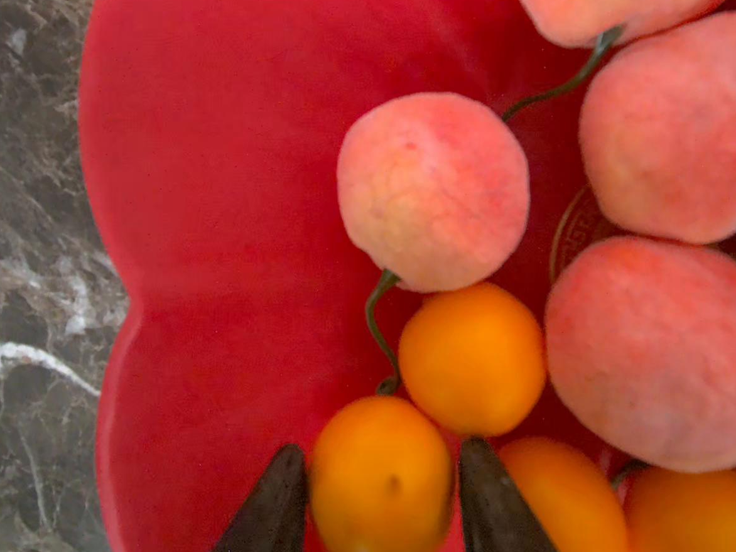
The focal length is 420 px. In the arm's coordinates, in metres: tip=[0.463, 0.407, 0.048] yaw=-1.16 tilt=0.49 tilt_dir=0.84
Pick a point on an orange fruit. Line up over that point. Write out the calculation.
Orange fruit: pixel (381, 490)
Where the gripper would land: (384, 466)
Gap right in the picture ≈ 0.003 m
Gap up in the picture ≈ 0.004 m
Picture right, in the arm's axes = (cos(yaw), sin(yaw)) = (cos(-1.16), sin(-1.16)) = (0.399, -0.917)
Picture up, in the arm's axes = (-sin(yaw), cos(yaw)) = (0.917, 0.399)
Move = gap right × picture right + gap up × picture up = 0.003 × (0.399, -0.917) + 0.004 × (0.917, 0.399) = (0.005, -0.001) m
Goal = tip + move = (0.463, 0.407) + (0.005, -0.001) = (0.468, 0.406) m
Distance to move = √(0.005² + (-0.001)²) = 0.005 m
Lined up to begin with (within 0.02 m)? 0.005 < 0.02, so yes
